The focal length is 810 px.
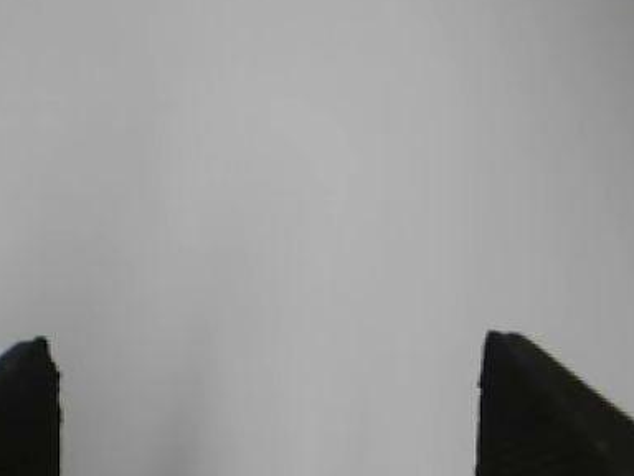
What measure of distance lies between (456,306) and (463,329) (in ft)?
0.043

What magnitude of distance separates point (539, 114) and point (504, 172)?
6.2 centimetres

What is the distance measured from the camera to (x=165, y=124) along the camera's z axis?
0.443m

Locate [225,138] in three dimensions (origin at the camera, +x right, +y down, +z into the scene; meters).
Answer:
(-0.051, -0.056, 0.448)

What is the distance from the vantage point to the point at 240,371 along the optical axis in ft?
1.230

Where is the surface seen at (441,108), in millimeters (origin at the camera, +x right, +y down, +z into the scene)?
(77, -80, 504)

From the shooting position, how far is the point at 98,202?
0.404m

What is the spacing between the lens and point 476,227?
459 millimetres

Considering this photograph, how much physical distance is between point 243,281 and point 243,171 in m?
0.069

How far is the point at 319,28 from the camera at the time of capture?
51.6 cm

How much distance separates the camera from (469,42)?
546 millimetres

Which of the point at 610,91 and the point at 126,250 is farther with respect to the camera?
the point at 610,91

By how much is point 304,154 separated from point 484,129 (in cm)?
12.1

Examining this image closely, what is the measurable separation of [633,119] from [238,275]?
0.299 metres

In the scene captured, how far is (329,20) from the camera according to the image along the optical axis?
1.719ft

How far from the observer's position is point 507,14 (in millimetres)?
573

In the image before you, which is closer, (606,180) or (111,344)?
(111,344)

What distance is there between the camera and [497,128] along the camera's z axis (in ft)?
1.666

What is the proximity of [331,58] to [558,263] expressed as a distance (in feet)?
0.601

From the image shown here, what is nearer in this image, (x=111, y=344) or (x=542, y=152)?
(x=111, y=344)

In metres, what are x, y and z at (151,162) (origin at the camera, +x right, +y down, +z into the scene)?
(-0.088, -0.040, 0.426)
